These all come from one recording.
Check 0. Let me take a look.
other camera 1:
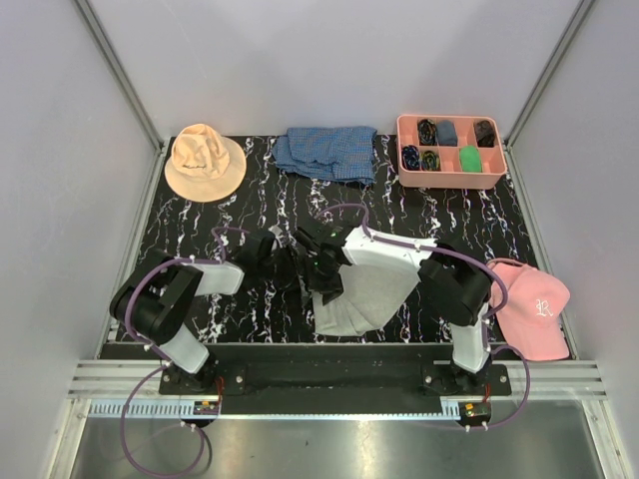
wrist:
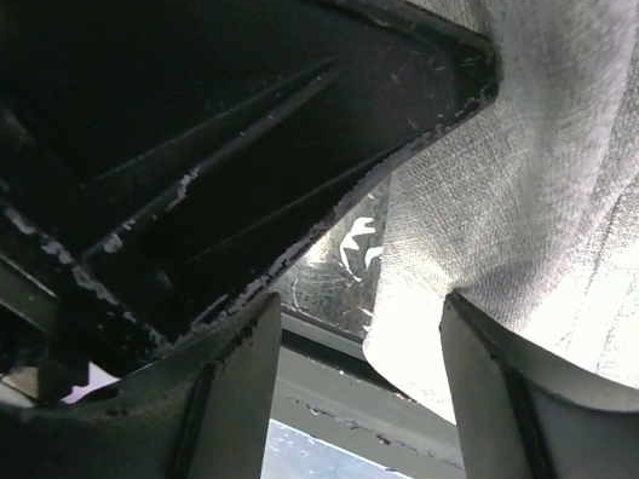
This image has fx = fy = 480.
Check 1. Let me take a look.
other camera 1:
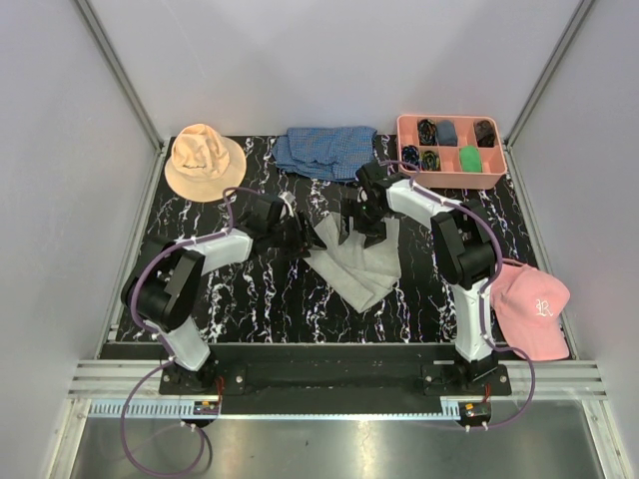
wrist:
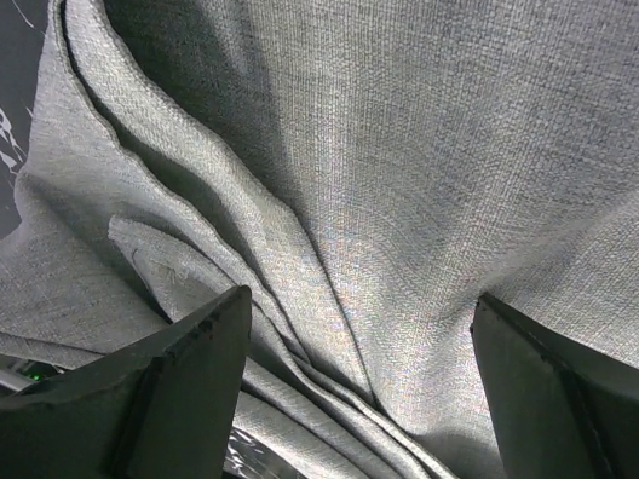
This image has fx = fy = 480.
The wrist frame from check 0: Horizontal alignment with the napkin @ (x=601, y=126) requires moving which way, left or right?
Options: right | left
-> right
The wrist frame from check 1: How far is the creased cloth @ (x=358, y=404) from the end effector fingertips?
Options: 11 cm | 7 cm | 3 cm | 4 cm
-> 7 cm
